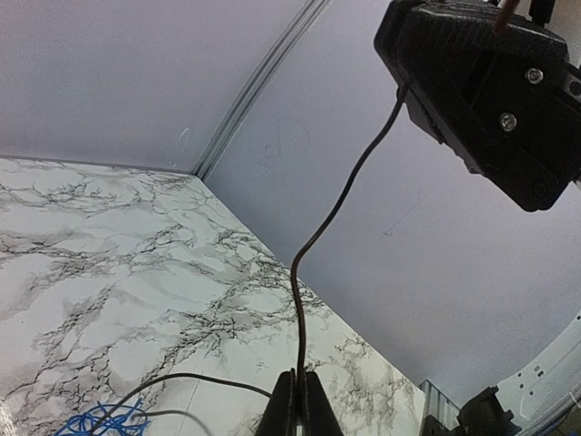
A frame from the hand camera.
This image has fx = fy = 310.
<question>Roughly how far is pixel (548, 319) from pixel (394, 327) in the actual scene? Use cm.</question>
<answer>Estimated: 32.9 centimetres.</answer>
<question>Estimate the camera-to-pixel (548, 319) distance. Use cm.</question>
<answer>Roughly 43.3 centimetres from the viewpoint.</answer>
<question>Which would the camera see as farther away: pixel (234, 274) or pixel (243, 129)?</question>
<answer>Pixel (243, 129) is the farther one.</answer>
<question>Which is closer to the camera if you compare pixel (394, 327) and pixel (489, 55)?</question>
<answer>Pixel (489, 55) sits closer.</answer>
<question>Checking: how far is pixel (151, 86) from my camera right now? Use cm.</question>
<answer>Pixel (151, 86) sits about 50.0 centimetres away.</answer>
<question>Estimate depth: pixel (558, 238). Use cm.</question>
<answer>Looks like 42.7 centimetres.</answer>
